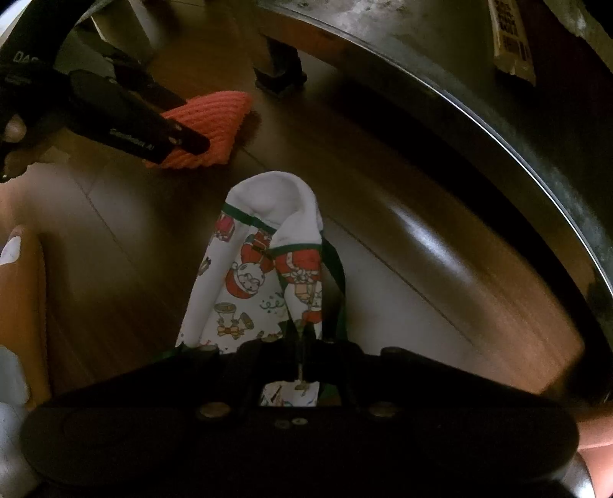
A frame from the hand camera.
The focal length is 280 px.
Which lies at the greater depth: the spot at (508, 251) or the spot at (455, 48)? the spot at (508, 251)
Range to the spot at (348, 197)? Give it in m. 0.227 metres
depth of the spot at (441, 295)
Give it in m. 0.218 metres
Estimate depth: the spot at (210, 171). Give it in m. 0.234 metres
